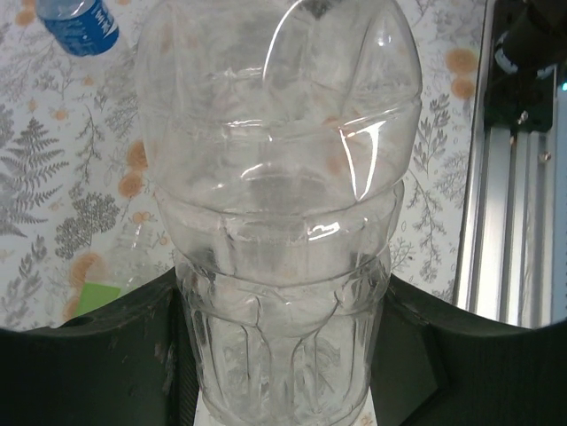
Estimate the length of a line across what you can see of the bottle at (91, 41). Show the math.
True size ≈ 5.8 cm
Edge pixels: (73, 56), (115, 22)
Apparent size = √((115 - 73)² + (56 - 22)²) = 54 px
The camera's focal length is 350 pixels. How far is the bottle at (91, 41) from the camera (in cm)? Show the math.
Distance from the camera = focal length × true size / apparent size = 350 × 5.8 / 54 = 37.6 cm
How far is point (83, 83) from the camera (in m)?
0.45
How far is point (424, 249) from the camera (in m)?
0.36
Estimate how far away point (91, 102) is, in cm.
44.3
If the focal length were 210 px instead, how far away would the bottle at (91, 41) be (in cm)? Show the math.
Distance from the camera = focal length × true size / apparent size = 210 × 5.8 / 54 = 22.6 cm
